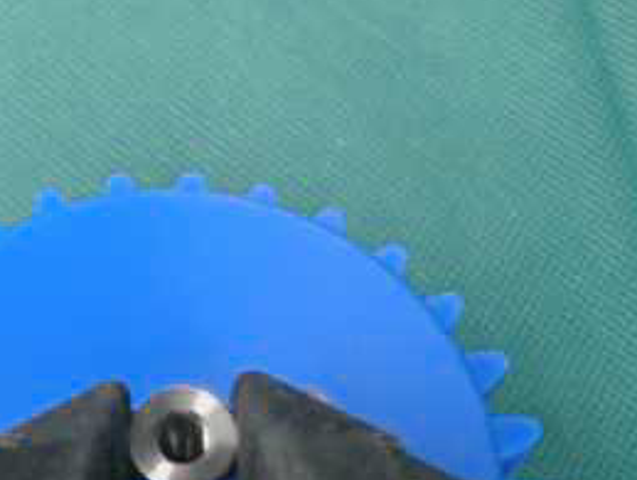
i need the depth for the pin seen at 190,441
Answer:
It's roughly 6.5 in from the lens.
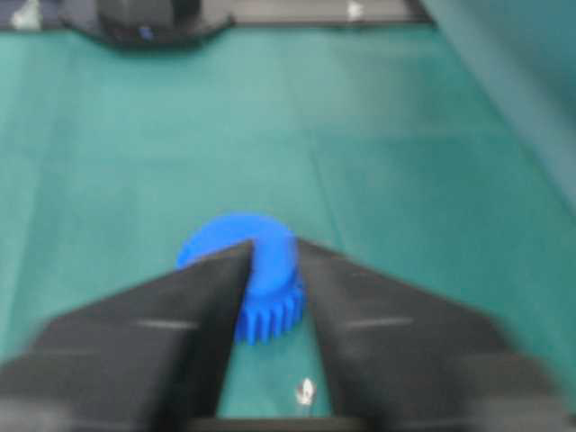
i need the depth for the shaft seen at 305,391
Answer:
It's roughly 12.0 in from the lens.
